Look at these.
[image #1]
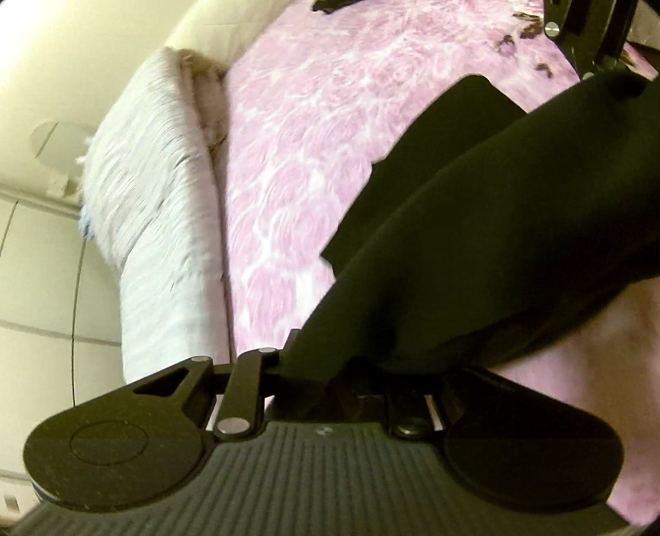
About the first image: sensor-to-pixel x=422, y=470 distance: 4.7cm
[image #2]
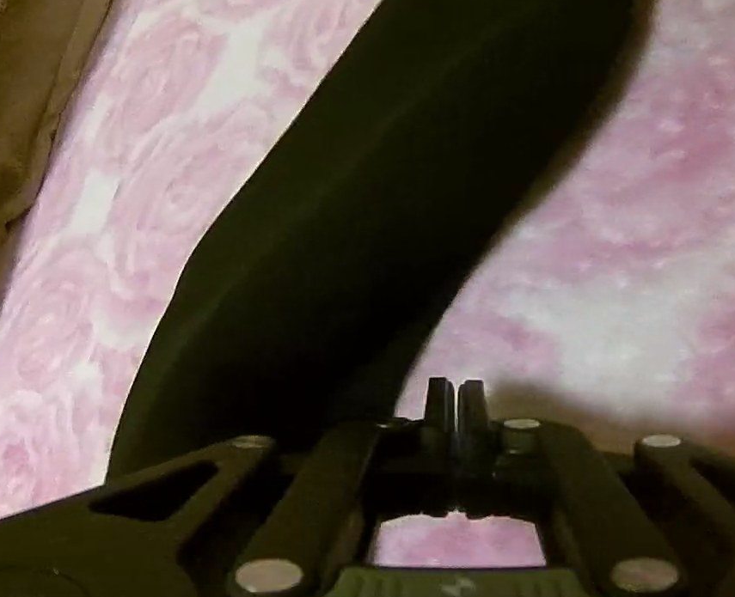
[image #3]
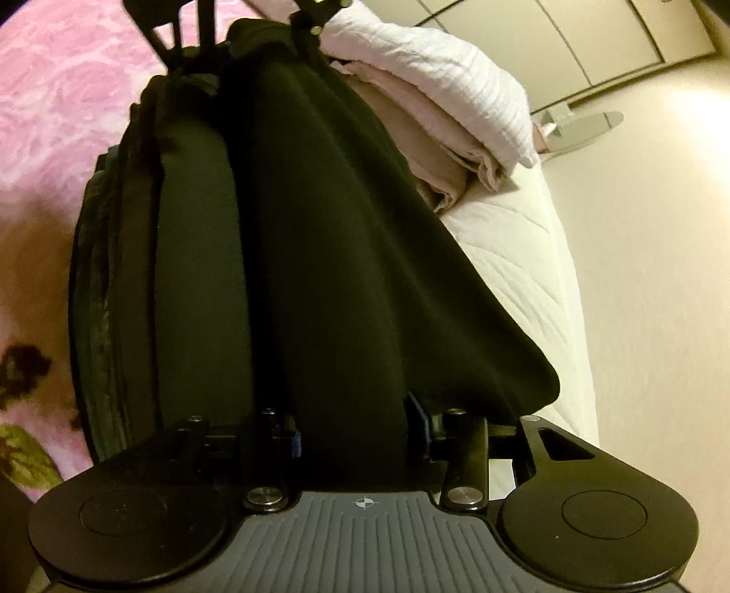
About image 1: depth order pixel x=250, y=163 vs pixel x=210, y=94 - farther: Pixel x=210, y=94
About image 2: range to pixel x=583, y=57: 16.4cm
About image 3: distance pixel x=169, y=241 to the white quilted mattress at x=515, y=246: 51.9cm
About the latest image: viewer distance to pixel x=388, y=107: 56.7cm
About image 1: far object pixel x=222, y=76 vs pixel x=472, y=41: Pixel x=222, y=76
